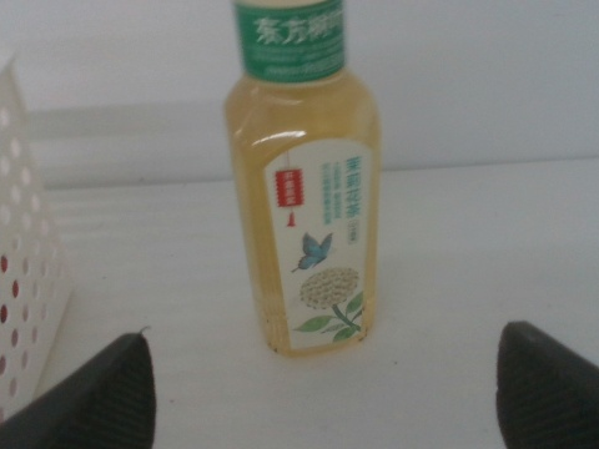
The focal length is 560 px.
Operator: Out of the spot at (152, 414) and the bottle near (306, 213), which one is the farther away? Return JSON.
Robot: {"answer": "bottle near (306, 213)"}
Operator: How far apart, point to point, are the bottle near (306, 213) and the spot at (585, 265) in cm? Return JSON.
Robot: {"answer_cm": 20.7}
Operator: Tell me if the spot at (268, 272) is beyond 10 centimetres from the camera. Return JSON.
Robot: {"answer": true}
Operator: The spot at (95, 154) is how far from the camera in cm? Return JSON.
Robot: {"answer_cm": 42.6}
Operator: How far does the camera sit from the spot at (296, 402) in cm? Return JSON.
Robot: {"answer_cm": 27.5}
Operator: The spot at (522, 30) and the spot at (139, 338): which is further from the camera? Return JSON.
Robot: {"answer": "spot at (522, 30)"}
